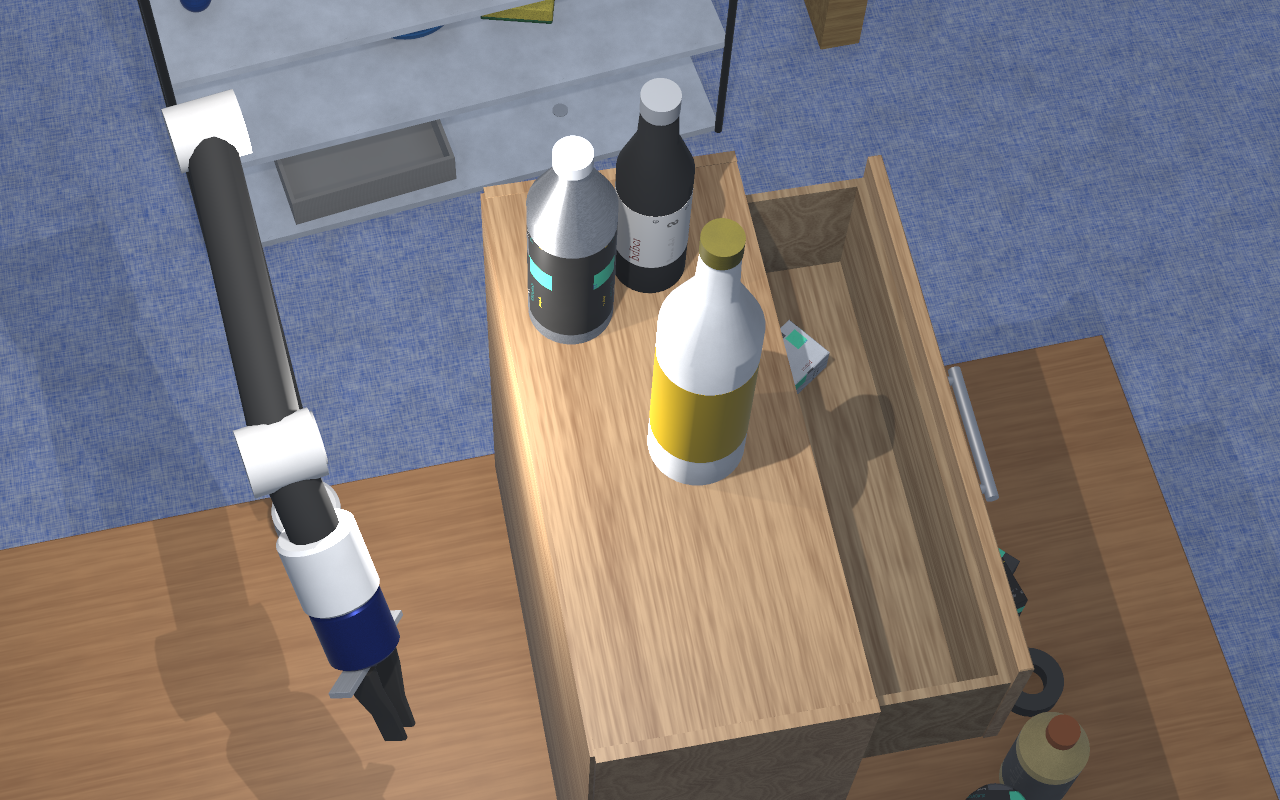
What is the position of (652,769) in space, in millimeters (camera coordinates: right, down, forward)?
(9, 274, 1602)

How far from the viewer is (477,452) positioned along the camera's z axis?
122.17 inches

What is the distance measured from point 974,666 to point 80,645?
921 mm

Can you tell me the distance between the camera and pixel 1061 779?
78.89 inches

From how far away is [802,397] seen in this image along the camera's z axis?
1.895 metres

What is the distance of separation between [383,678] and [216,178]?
1.362 feet

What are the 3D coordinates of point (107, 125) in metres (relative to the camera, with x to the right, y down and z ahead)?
(-0.822, -0.424, 3.339)

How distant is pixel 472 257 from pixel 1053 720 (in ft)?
4.943

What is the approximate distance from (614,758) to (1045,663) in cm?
71.7

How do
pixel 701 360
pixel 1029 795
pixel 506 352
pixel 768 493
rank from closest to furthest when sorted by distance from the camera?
pixel 701 360, pixel 768 493, pixel 506 352, pixel 1029 795

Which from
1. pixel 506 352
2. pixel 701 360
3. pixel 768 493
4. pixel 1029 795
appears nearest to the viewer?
pixel 701 360

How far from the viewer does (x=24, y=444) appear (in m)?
3.083

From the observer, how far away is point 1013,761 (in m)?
2.044

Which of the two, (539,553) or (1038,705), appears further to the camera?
(1038,705)

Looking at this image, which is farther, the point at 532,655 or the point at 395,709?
the point at 532,655

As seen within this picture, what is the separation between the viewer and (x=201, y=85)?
3.104m

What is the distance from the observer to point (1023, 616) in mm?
2188

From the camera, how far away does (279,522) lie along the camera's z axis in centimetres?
216.8

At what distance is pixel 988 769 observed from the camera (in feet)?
6.930

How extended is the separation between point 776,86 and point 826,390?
1596mm

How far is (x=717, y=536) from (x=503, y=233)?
0.317m

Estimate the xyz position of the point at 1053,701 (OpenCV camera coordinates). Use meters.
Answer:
(0.407, 0.297, 2.127)
